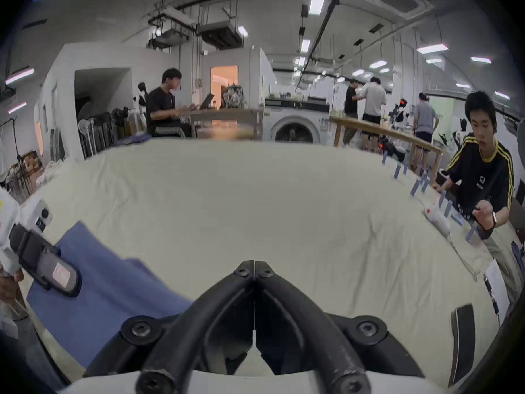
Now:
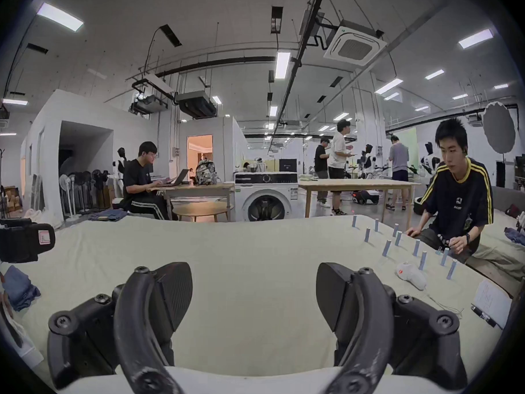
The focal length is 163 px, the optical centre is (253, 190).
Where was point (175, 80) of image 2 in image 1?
[196, 11]
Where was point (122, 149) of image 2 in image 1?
[142, 84]
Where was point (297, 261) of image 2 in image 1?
[330, 177]
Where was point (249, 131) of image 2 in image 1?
[277, 64]
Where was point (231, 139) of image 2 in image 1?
[258, 70]
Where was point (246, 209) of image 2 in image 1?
[273, 135]
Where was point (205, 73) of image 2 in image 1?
[230, 4]
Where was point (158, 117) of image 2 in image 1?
[179, 50]
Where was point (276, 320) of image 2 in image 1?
[313, 224]
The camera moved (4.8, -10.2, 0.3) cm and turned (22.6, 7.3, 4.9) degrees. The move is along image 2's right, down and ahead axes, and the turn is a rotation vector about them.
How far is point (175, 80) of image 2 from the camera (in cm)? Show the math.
Same point in image 1: (196, 11)
Lens distortion: too large to triangulate
Depth by eye ≈ 488.2 cm
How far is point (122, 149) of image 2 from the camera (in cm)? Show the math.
Same point in image 1: (142, 84)
Lens distortion: too large to triangulate
Depth by eye ≈ 296.9 cm
